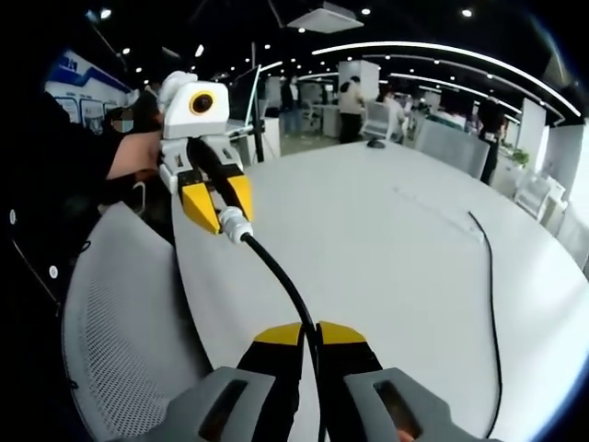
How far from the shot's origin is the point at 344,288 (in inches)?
11.16

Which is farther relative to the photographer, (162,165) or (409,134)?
(409,134)

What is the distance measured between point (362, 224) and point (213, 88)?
1.193 feet

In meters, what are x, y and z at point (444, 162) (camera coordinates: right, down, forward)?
(0.770, -0.363, 0.808)

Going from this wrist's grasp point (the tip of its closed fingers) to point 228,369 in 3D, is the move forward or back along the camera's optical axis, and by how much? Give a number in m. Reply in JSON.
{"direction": "back", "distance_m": 0.072}

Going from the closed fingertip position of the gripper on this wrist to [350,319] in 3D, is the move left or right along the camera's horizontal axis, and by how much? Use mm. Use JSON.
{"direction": "right", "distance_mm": 62}

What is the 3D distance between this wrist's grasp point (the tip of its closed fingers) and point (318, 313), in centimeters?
14.1

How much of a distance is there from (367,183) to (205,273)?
1.620 feet

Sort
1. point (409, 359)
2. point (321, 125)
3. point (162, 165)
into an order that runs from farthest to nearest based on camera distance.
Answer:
1. point (321, 125)
2. point (409, 359)
3. point (162, 165)

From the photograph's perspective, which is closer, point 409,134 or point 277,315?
point 277,315

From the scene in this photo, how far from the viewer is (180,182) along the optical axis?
147 mm

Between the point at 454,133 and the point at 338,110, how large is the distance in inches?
126.51

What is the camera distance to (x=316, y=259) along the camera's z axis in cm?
33.4

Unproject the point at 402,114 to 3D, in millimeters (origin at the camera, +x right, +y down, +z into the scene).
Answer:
(1669, -1903, 2515)

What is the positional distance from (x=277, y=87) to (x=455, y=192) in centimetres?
552.1

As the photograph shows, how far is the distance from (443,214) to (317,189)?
14.32 inches

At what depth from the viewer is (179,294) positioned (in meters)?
0.290

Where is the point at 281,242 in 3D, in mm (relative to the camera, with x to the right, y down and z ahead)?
(-39, 25, 369)

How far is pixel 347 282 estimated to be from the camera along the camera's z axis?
0.962 feet

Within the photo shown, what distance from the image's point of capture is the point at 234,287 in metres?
0.289

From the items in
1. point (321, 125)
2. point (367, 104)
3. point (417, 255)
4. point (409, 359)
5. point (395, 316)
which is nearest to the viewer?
point (409, 359)

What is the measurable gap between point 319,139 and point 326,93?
6.260ft

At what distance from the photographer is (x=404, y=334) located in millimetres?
213

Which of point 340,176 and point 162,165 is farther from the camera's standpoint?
point 340,176

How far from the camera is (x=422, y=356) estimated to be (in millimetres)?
182

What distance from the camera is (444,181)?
60.2 cm

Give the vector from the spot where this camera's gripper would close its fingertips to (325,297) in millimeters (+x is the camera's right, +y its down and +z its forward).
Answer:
(31, 38, 148)
